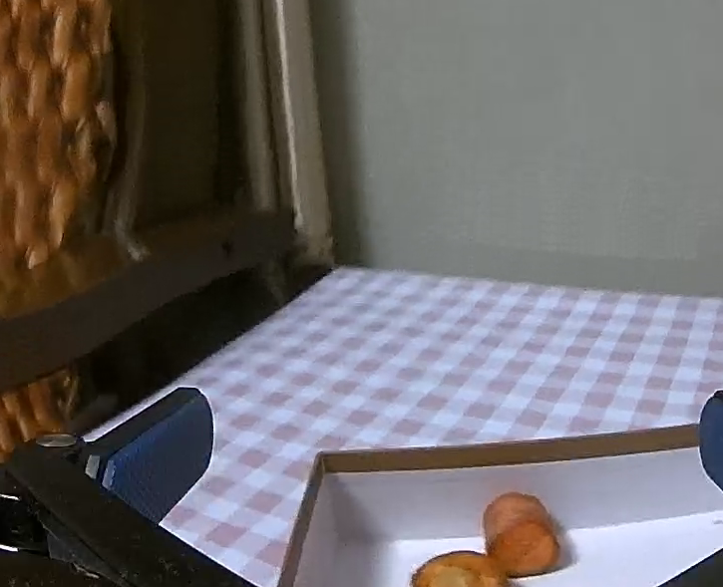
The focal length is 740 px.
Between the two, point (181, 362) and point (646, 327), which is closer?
point (646, 327)

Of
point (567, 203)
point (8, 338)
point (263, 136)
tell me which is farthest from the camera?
point (263, 136)

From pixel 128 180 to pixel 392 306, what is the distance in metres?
0.229

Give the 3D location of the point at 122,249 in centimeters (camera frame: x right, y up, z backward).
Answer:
(-17.7, 2.9, -53.0)

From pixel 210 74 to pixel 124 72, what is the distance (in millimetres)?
82

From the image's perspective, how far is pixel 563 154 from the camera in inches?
22.86

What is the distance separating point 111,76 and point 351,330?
0.924 feet

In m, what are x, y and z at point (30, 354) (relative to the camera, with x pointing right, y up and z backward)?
(-0.203, -0.041, -0.426)

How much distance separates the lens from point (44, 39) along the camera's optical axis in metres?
0.588

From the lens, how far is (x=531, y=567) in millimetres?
264

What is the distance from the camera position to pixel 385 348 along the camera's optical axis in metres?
0.500

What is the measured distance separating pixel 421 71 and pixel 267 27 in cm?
14.2

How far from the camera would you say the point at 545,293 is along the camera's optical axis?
21.98 inches

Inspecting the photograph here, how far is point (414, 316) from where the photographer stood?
21.51 inches

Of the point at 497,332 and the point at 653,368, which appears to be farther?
the point at 497,332

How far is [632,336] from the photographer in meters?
0.468

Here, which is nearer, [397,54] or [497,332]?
[497,332]

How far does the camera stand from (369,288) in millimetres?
616

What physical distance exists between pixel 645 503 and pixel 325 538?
0.424 feet

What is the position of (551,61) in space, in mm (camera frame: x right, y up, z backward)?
(150, 185, -561)

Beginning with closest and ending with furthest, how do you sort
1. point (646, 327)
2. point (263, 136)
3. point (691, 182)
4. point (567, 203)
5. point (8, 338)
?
point (8, 338), point (646, 327), point (691, 182), point (567, 203), point (263, 136)

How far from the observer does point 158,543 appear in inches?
3.10

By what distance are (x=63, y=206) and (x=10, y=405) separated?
19.7 cm
